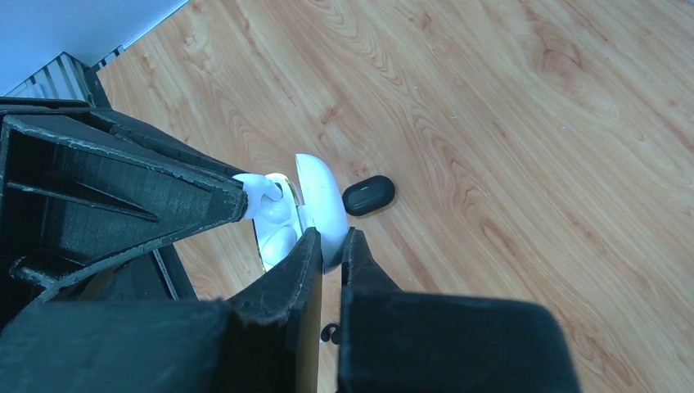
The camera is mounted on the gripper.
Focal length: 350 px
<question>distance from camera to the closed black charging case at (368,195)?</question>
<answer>About 42.1 centimeters from the camera.</answer>
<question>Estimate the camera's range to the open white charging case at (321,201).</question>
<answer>Approximately 13.8 centimeters.</answer>
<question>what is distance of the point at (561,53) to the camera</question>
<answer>Close to 42.8 centimeters.</answer>
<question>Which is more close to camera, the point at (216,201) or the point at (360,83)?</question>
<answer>The point at (216,201).</answer>
